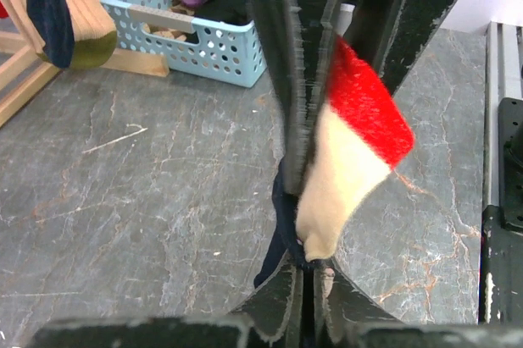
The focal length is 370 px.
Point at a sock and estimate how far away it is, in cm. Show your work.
Position in the image: (363, 137)
Opposite edges: (316, 148), (393, 166)
Apparent span = √((393 − 316)² + (166 − 148)²) = 79 px
Physical span ≈ 2.2 cm
Distance = focal length × physical span / apparent span = 370 × 2.2 / 79 = 10.3 cm
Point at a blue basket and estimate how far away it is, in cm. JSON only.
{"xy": [225, 58], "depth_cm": 43.1}
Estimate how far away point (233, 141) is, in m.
0.40
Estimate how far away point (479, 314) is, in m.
0.30
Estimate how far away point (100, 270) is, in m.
0.31
